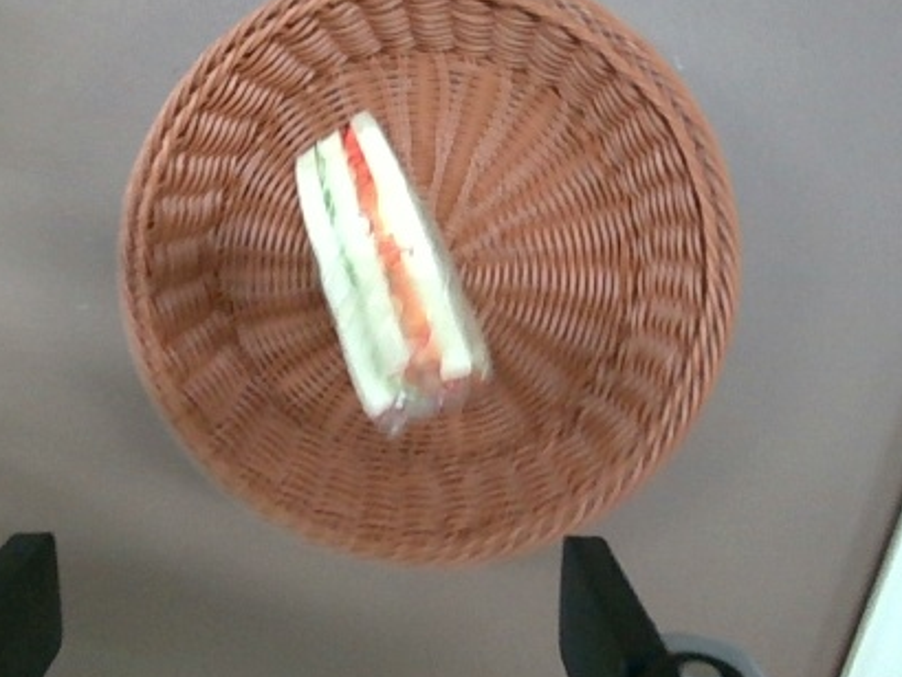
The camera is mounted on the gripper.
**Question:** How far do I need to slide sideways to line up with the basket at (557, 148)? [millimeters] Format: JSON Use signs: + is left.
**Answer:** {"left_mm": -103}

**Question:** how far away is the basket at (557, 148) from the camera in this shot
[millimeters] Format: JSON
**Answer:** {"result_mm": 428}

